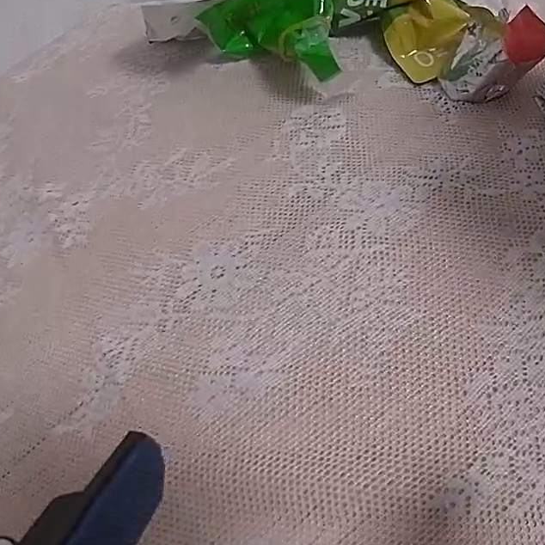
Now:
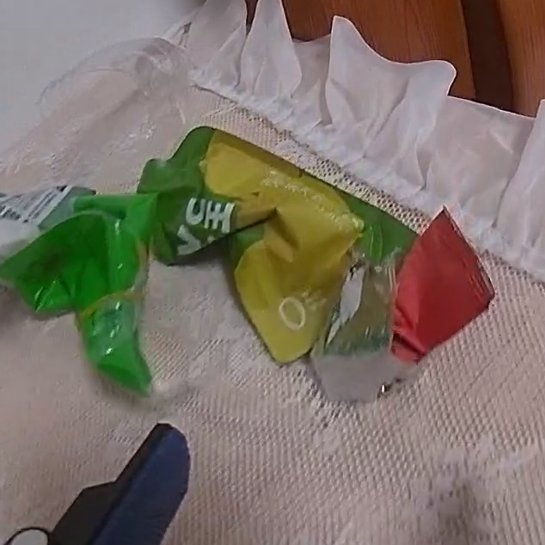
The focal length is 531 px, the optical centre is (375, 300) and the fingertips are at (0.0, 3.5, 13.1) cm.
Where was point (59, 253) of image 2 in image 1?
[253, 10]
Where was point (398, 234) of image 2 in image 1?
[495, 23]
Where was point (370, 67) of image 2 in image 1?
out of view
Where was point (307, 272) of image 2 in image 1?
[434, 37]
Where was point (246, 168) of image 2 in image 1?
out of view
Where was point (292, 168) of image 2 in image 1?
out of view
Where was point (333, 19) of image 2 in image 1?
out of view
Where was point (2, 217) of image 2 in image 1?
out of view
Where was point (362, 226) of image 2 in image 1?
[470, 17]
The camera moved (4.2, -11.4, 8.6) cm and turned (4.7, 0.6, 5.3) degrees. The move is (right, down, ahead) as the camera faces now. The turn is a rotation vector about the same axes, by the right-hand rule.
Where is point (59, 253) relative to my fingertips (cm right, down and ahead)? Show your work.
Same point in image 1: (253, 10)
Lens distortion: too large to triangulate
Depth ≈ 17.3 cm
Right of the camera ≈ -11.8 cm
Down from the camera ≈ -1.8 cm
Offset = (right, down, depth) - fingertips = (-11.8, -1.8, 17.3) - (0.0, 3.5, 13.1) = (-11.8, -5.3, 4.2) cm
Between the fingers? no
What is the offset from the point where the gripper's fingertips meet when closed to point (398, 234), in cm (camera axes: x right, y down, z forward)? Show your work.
Same point in image 1: (495, 23)
Lens distortion: too large to triangulate
Depth ≈ 19.2 cm
Right of the camera = (x - centre x) × depth / focal length = (398 - 375) × 19.2 / 531 = 0.8 cm
Down from the camera = (y - centre y) × depth / focal length = (234 - 300) × 19.2 / 531 = -2.4 cm
Offset = (right, down, depth) - fingertips = (0.8, -2.4, 19.2) - (0.0, 3.5, 13.1) = (0.8, -5.9, 6.1) cm
Between the fingers? no
